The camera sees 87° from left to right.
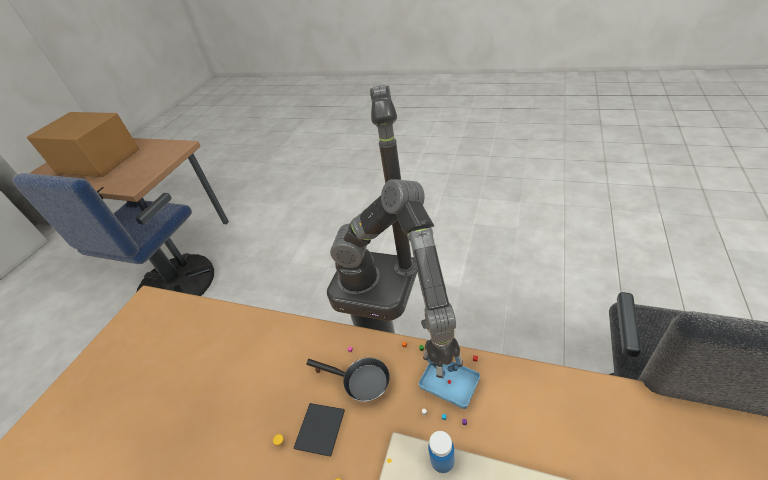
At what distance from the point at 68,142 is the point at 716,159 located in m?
4.507

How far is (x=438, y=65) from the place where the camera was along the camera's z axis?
4923 mm

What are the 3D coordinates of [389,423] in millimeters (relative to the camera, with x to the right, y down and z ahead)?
(16, 548, 1213)

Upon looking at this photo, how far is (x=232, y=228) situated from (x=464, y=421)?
2631 mm

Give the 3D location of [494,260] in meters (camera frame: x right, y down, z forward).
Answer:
(0.719, 0.133, 2.643)

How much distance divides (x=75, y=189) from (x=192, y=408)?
4.321 feet

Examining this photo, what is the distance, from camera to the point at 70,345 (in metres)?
2.609

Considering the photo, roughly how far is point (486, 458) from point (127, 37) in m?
5.648

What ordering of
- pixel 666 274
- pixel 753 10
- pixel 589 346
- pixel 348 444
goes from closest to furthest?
pixel 348 444 → pixel 589 346 → pixel 666 274 → pixel 753 10

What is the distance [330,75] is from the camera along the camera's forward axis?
5.445 metres

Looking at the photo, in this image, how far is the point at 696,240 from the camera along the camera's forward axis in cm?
253.4

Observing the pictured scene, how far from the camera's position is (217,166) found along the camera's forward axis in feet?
13.303

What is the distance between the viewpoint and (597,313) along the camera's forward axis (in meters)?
2.254

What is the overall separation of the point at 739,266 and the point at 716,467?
1853 millimetres

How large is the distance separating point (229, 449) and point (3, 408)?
6.809 feet

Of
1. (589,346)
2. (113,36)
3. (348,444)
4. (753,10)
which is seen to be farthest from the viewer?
(113,36)

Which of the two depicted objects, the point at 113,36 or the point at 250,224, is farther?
the point at 113,36

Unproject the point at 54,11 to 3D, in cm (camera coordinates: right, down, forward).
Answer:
(-321.0, -222.6, 395.6)

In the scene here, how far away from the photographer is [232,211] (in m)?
3.451

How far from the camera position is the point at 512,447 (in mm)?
1119

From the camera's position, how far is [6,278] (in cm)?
320.6

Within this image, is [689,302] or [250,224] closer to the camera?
[689,302]

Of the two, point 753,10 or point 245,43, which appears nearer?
point 753,10
